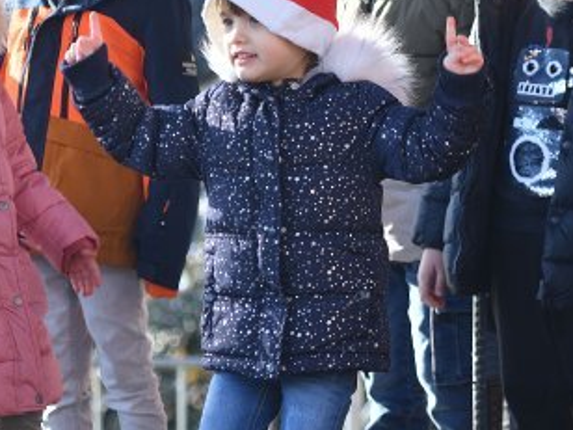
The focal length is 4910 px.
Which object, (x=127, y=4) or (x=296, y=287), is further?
(x=127, y=4)

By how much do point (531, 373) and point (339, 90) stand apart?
1788 mm

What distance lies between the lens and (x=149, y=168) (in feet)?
35.7

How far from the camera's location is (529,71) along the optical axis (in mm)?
12164

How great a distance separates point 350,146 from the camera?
1050 cm

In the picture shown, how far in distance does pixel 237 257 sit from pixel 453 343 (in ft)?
8.36

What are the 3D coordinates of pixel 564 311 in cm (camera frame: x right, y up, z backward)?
(67, -23, -1184)

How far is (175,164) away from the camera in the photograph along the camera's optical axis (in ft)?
35.7

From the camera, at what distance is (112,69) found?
1085cm

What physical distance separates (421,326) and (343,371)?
2839mm

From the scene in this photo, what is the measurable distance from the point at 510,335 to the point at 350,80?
164 cm

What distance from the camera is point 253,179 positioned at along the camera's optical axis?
10.5 metres

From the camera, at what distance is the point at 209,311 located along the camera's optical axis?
1071 centimetres

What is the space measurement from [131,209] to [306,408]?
253 centimetres

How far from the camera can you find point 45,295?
12.3 meters

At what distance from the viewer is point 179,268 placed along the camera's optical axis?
12805mm

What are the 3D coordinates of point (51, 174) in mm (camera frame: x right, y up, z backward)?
(-616, 107, -12859)

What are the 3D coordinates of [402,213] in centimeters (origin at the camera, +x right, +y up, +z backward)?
(31, 1, -1330)

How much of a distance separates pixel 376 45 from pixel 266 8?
309mm

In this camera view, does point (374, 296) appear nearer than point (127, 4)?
Yes
